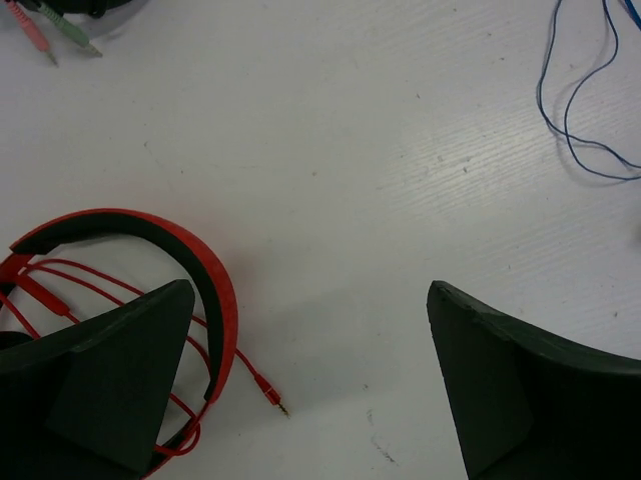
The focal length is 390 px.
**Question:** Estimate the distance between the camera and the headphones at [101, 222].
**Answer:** 0.246 m

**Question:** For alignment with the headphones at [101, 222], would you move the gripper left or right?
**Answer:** Left

